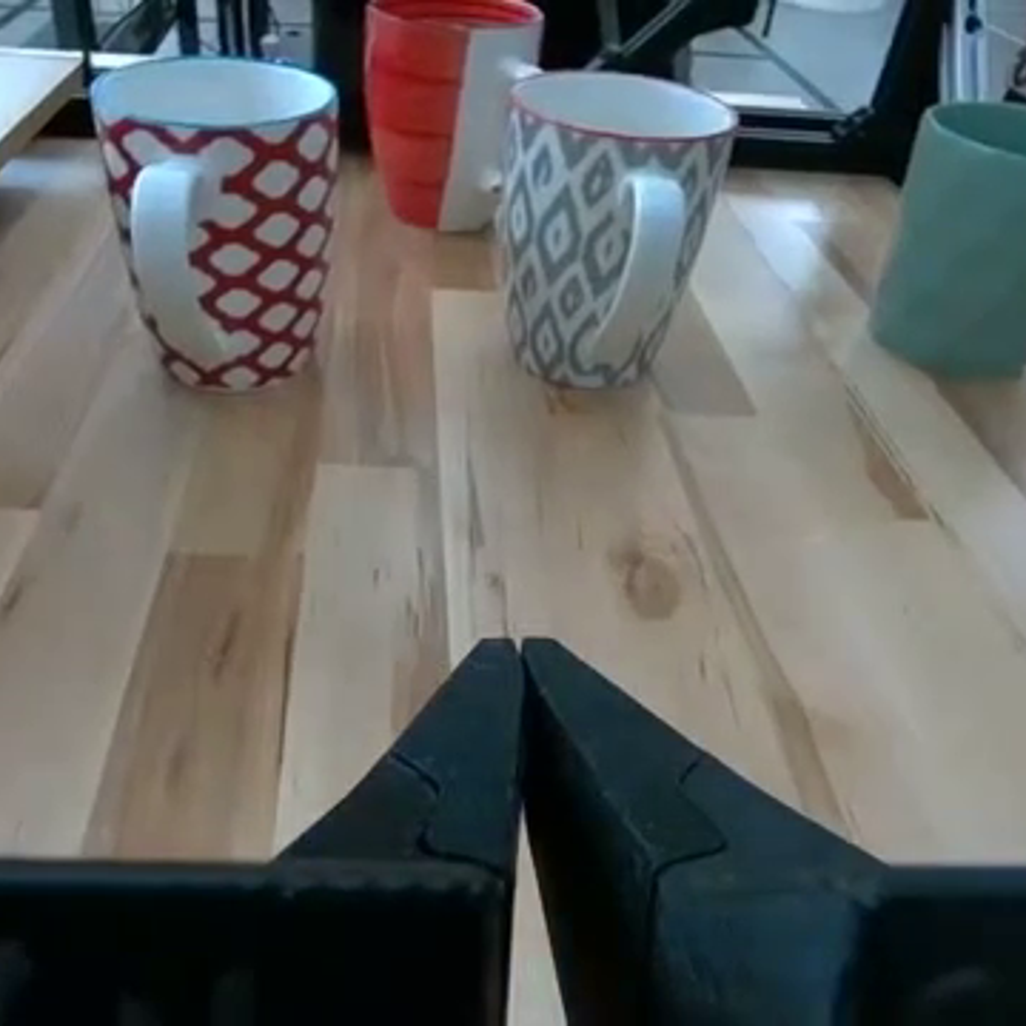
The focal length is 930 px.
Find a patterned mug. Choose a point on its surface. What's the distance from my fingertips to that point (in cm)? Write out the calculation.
Where the fingertips would meet: pixel (528, 683), depth ≈ 11.0 cm
Patterned mug: pixel (622, 138), depth ≈ 30.8 cm
Forward = object depth - fingertip depth = 30.8 - 11.0 = 19.8 cm
Right of the fingertips ≈ 5.0 cm
Down from the fingertips ≈ -14.7 cm
Distance = √(forward² + right² + down²) = √(19.8² + 5.0² + (-14.7)²) = 25.2 cm
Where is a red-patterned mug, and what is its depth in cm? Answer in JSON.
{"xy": [243, 209], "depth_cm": 30.2}
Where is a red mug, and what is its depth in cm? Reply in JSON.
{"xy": [451, 47], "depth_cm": 42.5}
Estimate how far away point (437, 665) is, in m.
0.26
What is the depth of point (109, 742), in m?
0.23
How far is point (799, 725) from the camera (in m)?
0.25
